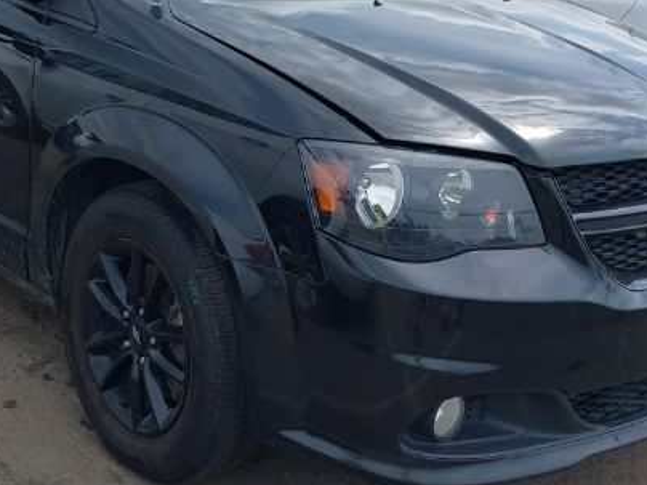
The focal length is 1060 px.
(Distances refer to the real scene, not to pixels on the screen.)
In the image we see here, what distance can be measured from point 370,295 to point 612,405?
2.52ft

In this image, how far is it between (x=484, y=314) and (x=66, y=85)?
52.0 inches

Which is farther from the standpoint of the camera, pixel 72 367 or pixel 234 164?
pixel 72 367

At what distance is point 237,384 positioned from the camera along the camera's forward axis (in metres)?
2.59

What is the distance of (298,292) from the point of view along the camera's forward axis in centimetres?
238

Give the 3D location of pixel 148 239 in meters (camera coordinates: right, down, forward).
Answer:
(-0.44, -0.01, 2.65)

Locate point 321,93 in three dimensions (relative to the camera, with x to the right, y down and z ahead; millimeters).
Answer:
(-5, -346, 2445)

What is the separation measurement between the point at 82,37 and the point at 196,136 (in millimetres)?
556

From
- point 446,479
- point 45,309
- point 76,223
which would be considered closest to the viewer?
point 446,479

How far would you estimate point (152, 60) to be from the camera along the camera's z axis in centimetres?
267

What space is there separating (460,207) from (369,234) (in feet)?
0.71

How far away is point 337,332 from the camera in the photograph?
236 centimetres

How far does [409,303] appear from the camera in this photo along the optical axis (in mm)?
2307

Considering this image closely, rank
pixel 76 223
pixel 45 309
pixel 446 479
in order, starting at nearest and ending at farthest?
pixel 446 479 → pixel 76 223 → pixel 45 309

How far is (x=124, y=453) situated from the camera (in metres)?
2.95

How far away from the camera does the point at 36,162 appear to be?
9.91 ft

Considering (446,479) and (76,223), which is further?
(76,223)

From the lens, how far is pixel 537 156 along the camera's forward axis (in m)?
2.44

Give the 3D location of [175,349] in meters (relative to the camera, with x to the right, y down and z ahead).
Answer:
(-0.39, 0.28, 2.76)

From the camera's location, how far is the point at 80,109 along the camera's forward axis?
2.83 metres

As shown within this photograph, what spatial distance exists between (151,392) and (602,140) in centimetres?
133

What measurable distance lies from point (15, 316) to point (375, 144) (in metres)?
2.08

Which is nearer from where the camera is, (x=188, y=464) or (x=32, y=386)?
(x=188, y=464)
